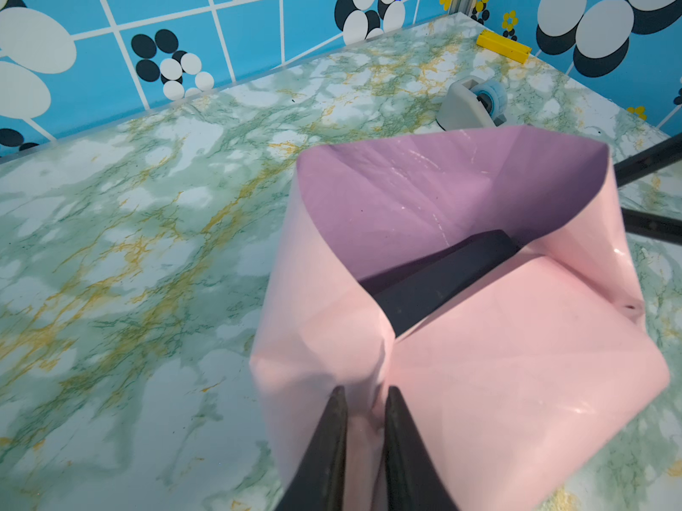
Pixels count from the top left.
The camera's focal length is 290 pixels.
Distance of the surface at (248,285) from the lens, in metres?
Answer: 0.263m
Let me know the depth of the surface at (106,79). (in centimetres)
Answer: 34.9cm
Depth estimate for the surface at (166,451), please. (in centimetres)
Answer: 20.7cm
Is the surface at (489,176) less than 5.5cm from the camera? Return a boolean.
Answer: false
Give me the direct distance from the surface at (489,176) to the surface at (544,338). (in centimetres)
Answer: 6.2cm
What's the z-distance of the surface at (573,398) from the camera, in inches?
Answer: 3.6in
